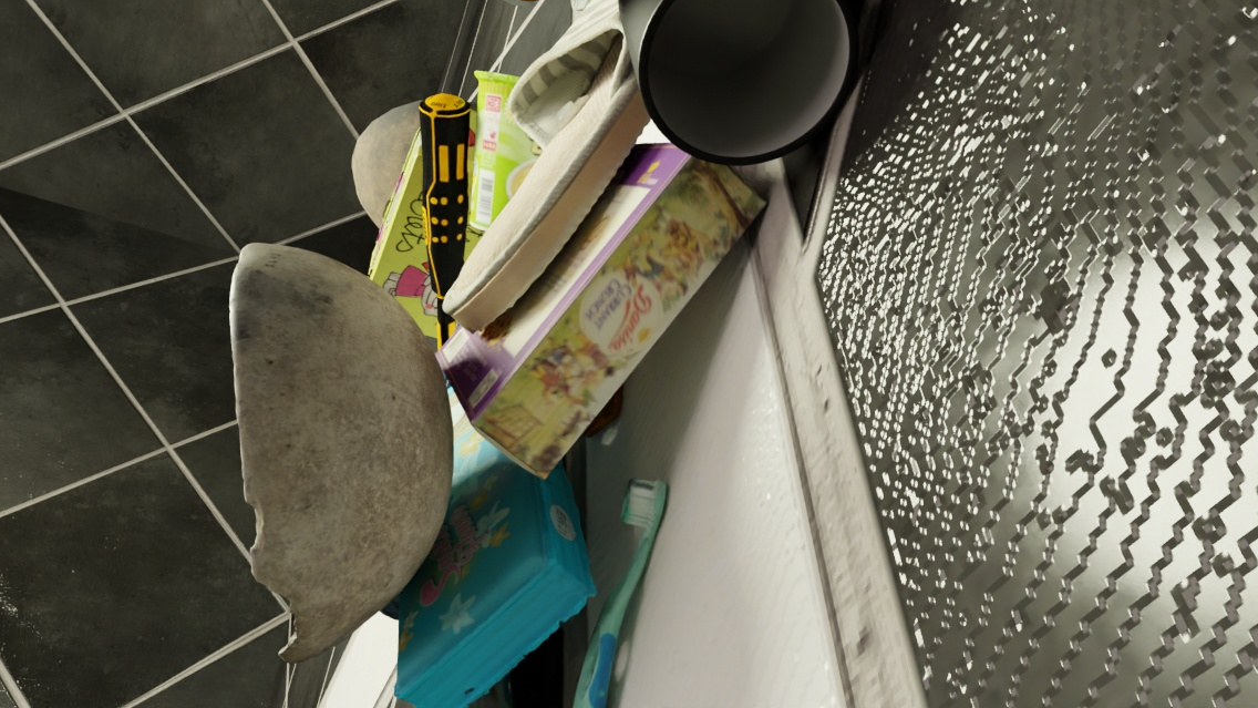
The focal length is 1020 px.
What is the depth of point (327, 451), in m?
0.409
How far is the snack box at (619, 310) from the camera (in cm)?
46.5
